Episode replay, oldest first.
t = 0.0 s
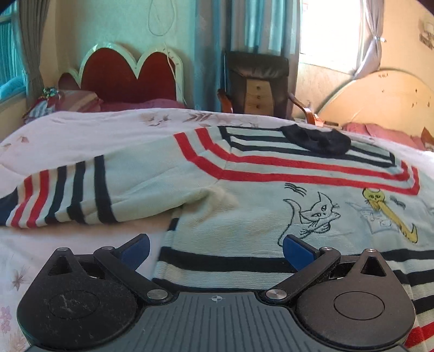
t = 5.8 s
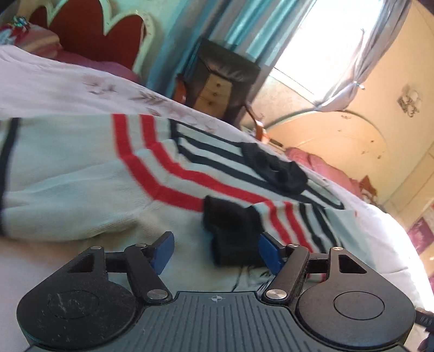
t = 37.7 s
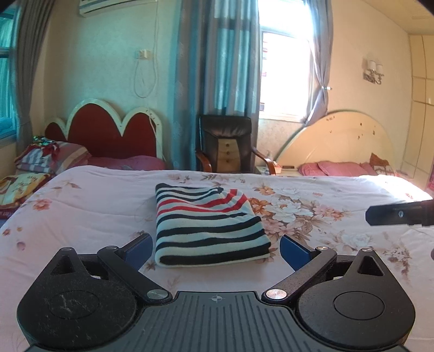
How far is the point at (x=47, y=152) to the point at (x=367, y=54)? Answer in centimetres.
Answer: 342.7 cm
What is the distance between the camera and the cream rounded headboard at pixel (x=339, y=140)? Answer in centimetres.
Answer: 194.6 cm
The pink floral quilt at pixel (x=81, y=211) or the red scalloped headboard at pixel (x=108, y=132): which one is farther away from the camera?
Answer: The red scalloped headboard
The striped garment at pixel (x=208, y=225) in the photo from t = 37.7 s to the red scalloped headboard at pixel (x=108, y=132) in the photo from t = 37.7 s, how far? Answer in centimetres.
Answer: 172.0 cm
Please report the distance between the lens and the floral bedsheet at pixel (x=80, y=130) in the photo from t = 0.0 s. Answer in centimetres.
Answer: 38.8 cm
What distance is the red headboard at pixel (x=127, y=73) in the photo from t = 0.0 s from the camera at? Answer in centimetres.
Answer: 136.0 cm
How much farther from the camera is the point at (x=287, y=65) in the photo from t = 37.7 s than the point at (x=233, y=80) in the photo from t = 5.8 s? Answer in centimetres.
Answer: 51.3 cm
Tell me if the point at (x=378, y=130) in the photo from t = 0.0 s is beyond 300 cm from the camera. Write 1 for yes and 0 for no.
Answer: 0
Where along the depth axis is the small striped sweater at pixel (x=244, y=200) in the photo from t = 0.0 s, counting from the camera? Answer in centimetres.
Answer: 23.3 cm
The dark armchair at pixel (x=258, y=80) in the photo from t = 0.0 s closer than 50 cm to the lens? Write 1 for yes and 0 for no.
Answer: 0
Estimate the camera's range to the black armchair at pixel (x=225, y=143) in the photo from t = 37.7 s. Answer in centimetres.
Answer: 164.6 cm
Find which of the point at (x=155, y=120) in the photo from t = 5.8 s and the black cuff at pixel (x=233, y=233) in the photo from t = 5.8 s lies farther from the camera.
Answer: The point at (x=155, y=120) in the photo from t = 5.8 s
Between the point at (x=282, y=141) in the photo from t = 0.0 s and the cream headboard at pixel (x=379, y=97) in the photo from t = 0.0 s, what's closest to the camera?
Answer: The point at (x=282, y=141) in the photo from t = 0.0 s
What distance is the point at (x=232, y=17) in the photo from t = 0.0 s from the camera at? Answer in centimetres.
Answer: 103.0 cm
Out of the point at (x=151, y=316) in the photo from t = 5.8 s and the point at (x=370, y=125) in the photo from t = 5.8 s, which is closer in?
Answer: The point at (x=151, y=316) in the photo from t = 5.8 s
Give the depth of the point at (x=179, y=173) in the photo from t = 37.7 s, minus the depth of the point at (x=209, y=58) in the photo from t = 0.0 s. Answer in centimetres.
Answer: -51.5 cm
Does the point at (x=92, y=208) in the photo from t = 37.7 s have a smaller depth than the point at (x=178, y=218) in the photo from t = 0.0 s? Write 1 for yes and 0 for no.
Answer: 0
